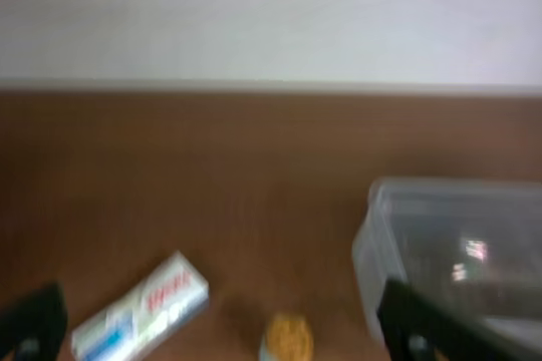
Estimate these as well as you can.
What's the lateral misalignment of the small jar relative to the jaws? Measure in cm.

Right by 5.1 cm.

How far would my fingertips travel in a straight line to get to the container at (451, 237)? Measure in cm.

38.1 cm.

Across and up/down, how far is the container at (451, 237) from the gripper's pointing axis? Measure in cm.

Right by 25.9 cm and down by 14.9 cm.

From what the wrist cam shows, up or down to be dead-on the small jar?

Down.

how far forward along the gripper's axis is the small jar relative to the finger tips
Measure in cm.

10.9 cm.

